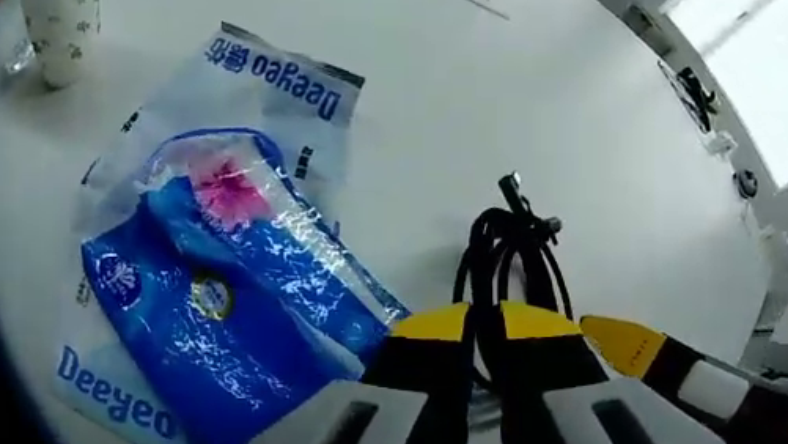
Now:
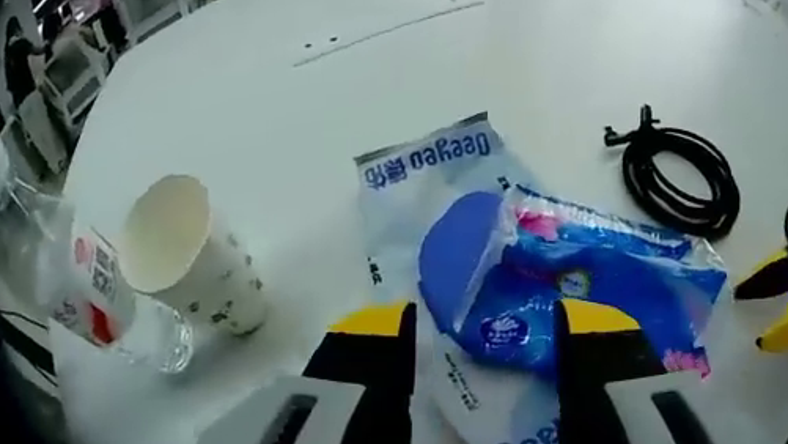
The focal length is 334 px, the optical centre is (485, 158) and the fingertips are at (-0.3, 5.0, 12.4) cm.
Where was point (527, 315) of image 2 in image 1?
[148, 285]
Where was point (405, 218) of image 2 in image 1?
[197, 104]
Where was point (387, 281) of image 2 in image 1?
[130, 136]
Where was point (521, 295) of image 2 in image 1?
[161, 260]
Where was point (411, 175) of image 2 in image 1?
[243, 74]
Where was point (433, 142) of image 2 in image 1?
[285, 61]
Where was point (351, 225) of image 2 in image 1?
[168, 74]
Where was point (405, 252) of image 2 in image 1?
[162, 129]
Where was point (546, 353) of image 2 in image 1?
[134, 338]
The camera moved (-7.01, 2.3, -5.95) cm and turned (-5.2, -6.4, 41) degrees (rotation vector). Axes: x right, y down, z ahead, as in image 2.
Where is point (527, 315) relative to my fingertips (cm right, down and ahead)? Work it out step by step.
Same point in image 1: (148, 285)
Lens distortion: too large to triangulate
Depth ≈ 14.8 cm
Right of the camera ≈ 2.0 cm
Down from the camera ≈ 7.6 cm
From the fingertips = (right, down, depth) - fingertips = (2.0, 7.6, 14.8) - (-0.3, 5.0, 12.4) = (2.3, 2.6, 2.4) cm
Would the fingertips close on that exact spot? no
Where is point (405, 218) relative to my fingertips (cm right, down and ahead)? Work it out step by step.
Same point in image 1: (197, 104)
Lens distortion: too large to triangulate
Depth ≈ 19.6 cm
Right of the camera ≈ -4.9 cm
Down from the camera ≈ 3.6 cm
From the fingertips = (right, down, depth) - fingertips = (-4.9, 3.6, 19.6) - (-0.3, 5.0, 12.4) = (-4.6, -1.4, 7.2) cm
Would the fingertips close on that exact spot? no
